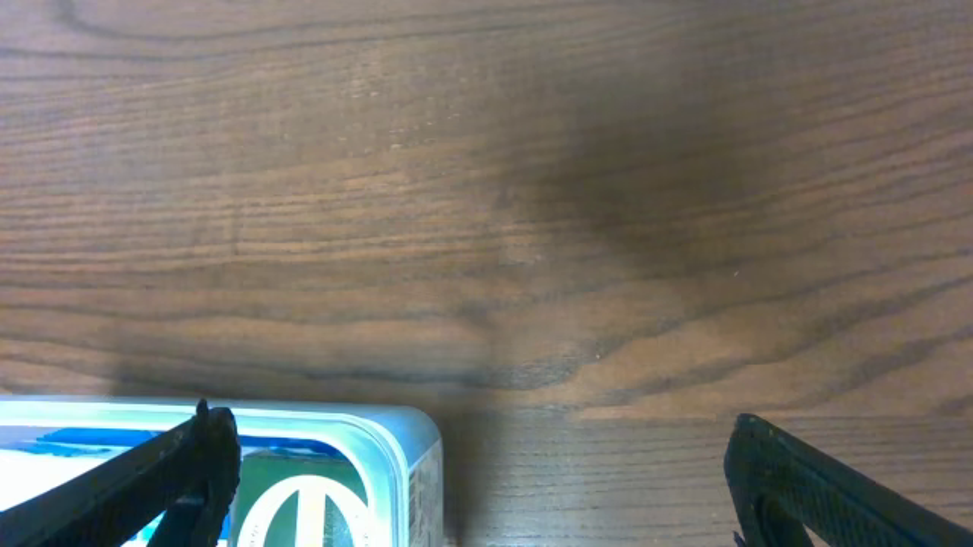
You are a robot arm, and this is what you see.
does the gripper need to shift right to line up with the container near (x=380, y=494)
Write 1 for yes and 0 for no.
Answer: 0
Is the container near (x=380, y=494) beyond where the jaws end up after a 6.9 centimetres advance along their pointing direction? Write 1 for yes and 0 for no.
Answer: 0
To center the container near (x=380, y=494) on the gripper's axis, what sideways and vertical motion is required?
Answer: 3.3 centimetres left, then 6.3 centimetres down
